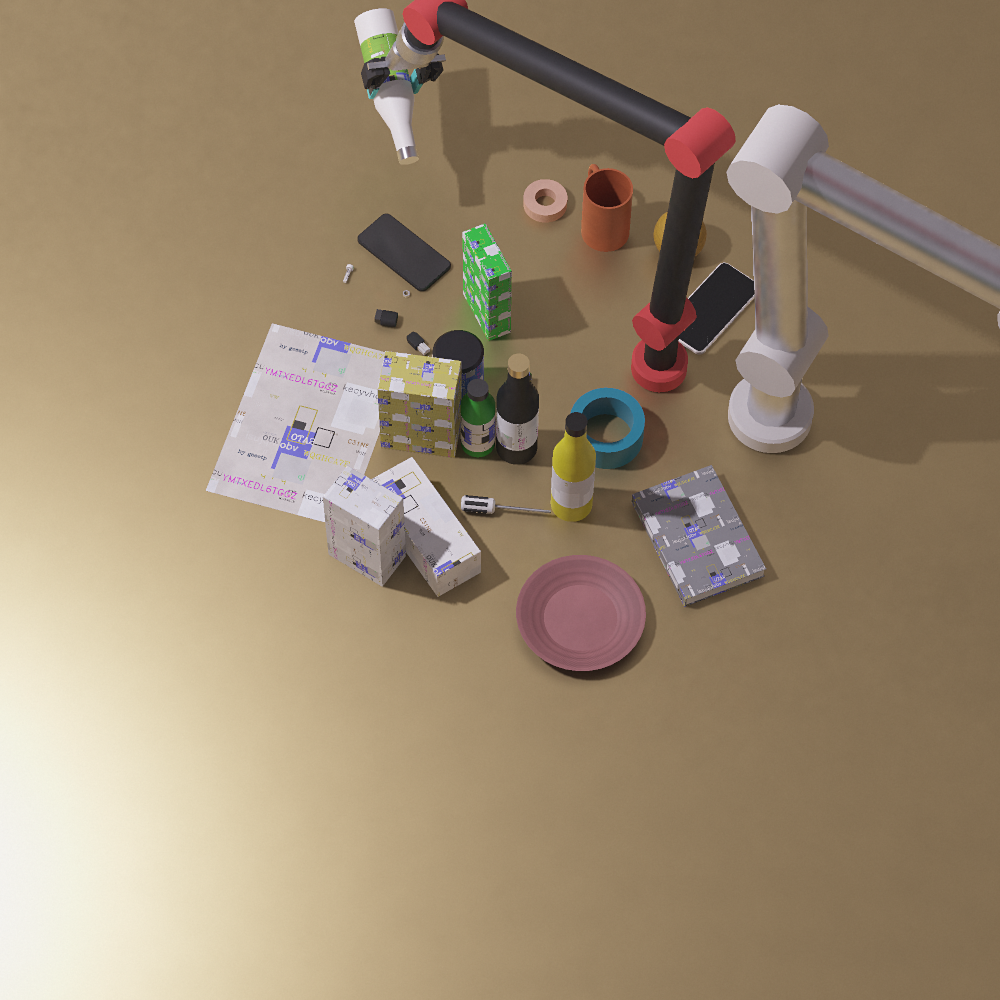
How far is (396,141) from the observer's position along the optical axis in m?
4.108

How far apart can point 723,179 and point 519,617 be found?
824 millimetres

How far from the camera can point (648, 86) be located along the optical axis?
4.364 m

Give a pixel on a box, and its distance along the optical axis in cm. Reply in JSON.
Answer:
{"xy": [432, 530], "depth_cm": 390.7}

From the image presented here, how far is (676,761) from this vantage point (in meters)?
3.810

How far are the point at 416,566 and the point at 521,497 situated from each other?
0.615 feet

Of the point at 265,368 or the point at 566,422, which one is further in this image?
the point at 265,368

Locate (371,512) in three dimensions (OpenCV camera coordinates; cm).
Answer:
(-17.5, 1.7, 380.0)

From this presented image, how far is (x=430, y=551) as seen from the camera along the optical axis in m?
3.891

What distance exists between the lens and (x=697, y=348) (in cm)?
412.1

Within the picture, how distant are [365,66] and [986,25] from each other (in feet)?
3.433

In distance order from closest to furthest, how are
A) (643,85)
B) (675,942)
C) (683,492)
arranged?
(675,942)
(683,492)
(643,85)

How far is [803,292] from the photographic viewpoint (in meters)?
3.763

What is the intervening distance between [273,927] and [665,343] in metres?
0.991

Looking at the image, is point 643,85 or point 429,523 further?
point 643,85

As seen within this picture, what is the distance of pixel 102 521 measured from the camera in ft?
13.071

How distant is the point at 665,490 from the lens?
398.7 cm

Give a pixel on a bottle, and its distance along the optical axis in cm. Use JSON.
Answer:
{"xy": [517, 414], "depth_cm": 391.1}

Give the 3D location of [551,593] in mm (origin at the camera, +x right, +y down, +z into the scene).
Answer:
(72, 132, 3927)
